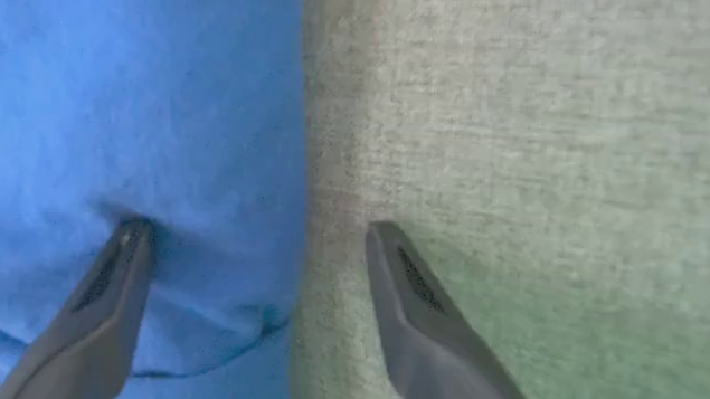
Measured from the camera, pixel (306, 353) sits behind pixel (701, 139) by 4.2 cm.
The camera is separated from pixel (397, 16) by 10.2 cm.
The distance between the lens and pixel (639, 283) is 9.4 cm.
